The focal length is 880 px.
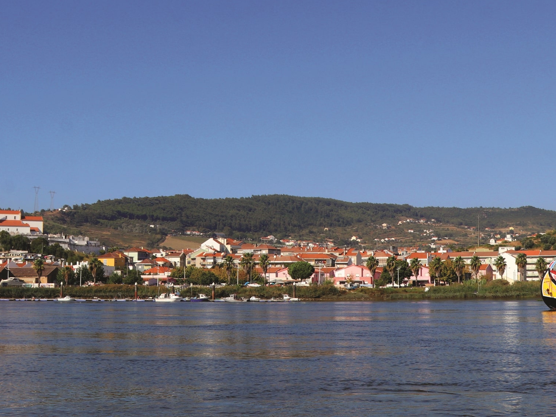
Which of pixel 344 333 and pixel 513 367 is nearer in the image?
pixel 513 367

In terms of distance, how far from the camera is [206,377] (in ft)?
108

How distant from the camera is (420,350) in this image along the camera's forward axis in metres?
43.2

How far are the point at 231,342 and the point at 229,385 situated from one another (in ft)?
66.2

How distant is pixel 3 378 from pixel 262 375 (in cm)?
932

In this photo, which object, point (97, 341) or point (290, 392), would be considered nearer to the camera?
point (290, 392)

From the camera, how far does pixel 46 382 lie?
31878 millimetres

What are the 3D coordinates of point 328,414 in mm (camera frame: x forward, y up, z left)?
(24111, -5577, -1380)

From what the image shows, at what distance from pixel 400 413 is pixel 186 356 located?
1956 centimetres

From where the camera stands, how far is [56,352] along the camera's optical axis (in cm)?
4420

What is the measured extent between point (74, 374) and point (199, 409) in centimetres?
1054

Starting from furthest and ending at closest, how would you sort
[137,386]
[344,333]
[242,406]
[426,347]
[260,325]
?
[260,325] > [344,333] > [426,347] > [137,386] > [242,406]

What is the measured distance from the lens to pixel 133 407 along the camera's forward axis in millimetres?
25951

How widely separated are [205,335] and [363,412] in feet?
113

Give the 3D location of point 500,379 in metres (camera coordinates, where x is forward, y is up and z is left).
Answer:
(31.05, -6.09, -7.89)

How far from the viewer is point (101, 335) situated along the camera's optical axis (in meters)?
58.3

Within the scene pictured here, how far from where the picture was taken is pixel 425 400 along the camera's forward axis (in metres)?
26.3

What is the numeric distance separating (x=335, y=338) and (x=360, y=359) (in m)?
14.5

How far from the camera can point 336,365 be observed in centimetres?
3660

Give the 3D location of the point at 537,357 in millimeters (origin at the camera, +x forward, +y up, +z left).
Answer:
(39482, -6767, -11726)

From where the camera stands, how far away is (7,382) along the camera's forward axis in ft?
105

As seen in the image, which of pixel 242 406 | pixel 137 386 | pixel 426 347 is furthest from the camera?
pixel 426 347

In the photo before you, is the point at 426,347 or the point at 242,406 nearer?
the point at 242,406
